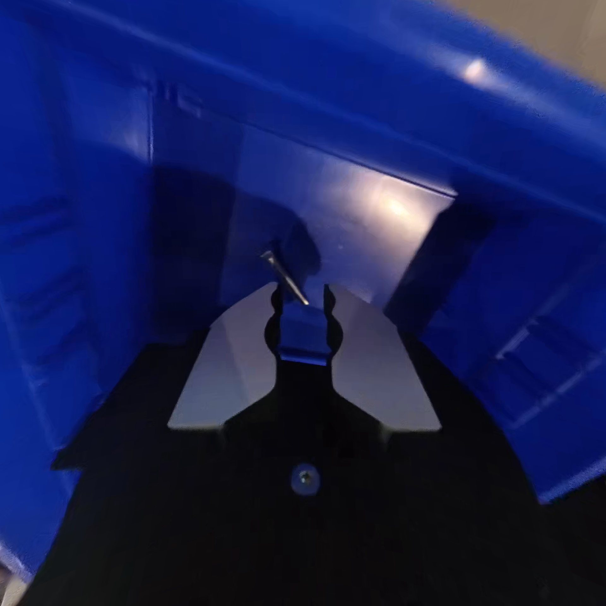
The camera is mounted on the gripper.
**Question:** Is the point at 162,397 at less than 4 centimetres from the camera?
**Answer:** nope

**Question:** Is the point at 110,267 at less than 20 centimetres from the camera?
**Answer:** yep

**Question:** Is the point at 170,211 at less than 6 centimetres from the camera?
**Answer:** nope

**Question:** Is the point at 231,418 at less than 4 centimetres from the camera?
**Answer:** nope

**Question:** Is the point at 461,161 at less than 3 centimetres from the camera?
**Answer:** nope

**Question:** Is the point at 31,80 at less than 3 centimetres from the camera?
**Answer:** nope

